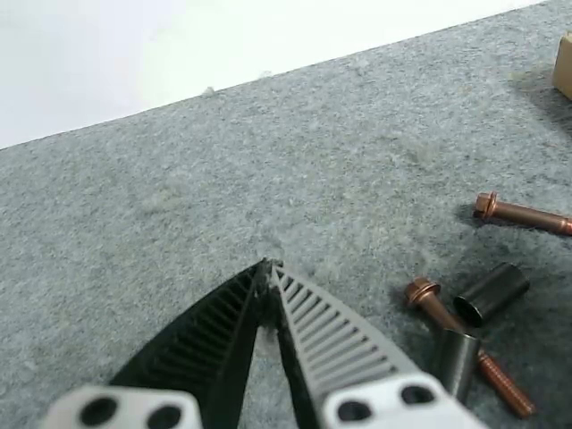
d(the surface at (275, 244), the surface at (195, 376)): 178 mm
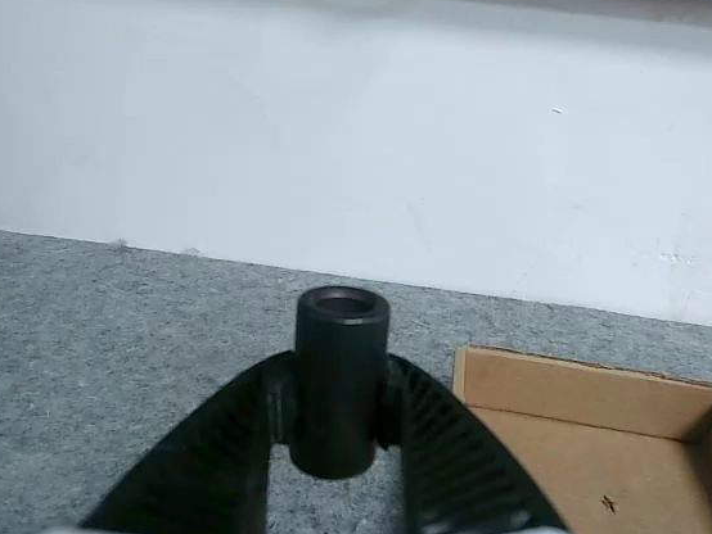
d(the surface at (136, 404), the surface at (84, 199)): 234 mm
